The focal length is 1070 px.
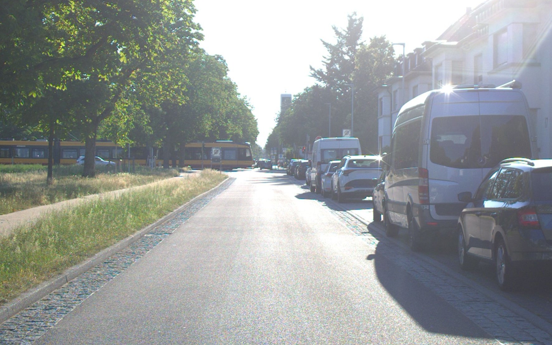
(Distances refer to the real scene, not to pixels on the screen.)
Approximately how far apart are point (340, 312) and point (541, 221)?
2.63 metres

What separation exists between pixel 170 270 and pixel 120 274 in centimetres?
68

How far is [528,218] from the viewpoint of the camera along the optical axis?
11.2m

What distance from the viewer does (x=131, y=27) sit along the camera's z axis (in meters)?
28.7

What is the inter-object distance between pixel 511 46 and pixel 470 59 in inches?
464

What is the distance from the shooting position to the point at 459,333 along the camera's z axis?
366 inches

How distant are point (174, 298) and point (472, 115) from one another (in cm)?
737

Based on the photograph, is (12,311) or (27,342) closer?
(27,342)

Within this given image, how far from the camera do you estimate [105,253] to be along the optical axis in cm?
1597

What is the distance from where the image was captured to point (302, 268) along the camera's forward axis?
1443 cm

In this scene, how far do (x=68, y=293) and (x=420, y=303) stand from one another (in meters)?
3.84

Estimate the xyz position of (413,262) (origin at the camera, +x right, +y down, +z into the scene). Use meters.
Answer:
(2.06, 1.35, 16.16)

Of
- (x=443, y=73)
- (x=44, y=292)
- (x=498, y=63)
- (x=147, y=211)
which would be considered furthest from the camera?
(x=443, y=73)

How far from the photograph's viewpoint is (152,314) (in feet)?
32.9

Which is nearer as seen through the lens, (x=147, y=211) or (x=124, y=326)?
(x=124, y=326)

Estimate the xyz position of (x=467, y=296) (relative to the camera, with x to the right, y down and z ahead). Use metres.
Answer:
(2.13, 1.38, 11.98)

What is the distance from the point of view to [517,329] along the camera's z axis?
964 centimetres

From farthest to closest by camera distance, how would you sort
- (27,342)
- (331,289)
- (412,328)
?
1. (331,289)
2. (412,328)
3. (27,342)

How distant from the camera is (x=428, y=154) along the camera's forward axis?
16902 mm

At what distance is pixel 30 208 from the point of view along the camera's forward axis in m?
27.2

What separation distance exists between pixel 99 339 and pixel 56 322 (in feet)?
3.67

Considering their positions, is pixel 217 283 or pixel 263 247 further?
pixel 263 247

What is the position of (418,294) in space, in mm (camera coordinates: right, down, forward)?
(1581, 1345, 11890)
